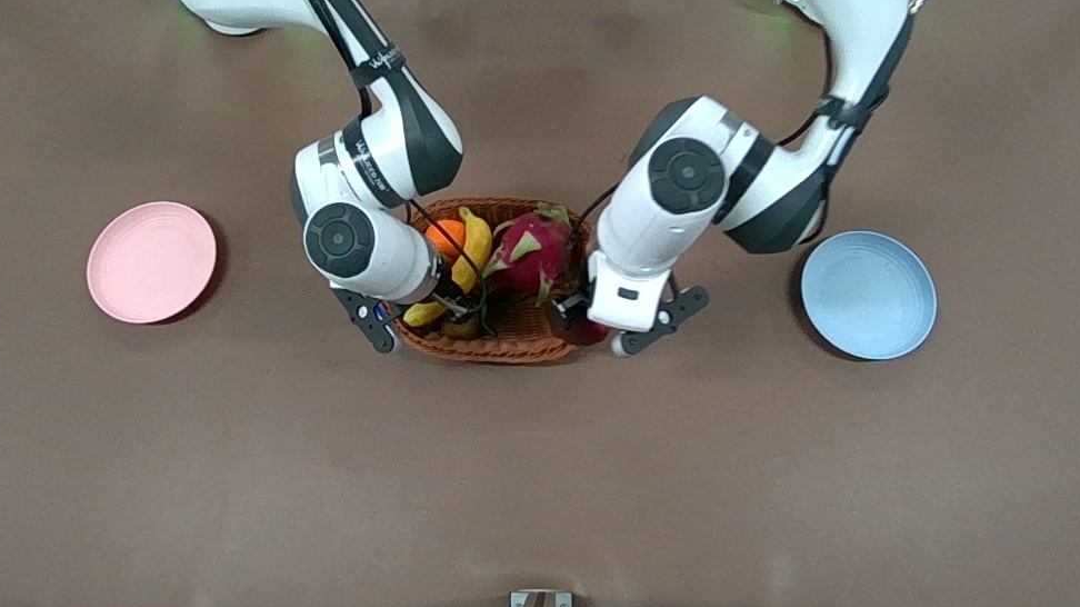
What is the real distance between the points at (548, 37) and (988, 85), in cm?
75.0
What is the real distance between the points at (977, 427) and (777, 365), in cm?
28.6
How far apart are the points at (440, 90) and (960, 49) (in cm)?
89.7
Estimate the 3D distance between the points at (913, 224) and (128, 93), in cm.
131.6
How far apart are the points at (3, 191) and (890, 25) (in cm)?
130.3
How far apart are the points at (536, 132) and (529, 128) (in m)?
0.014
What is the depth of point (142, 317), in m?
1.106
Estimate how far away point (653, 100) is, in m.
1.231
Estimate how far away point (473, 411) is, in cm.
105.7
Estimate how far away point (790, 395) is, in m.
1.057
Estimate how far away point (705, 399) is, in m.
1.055
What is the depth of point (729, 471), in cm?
102.2
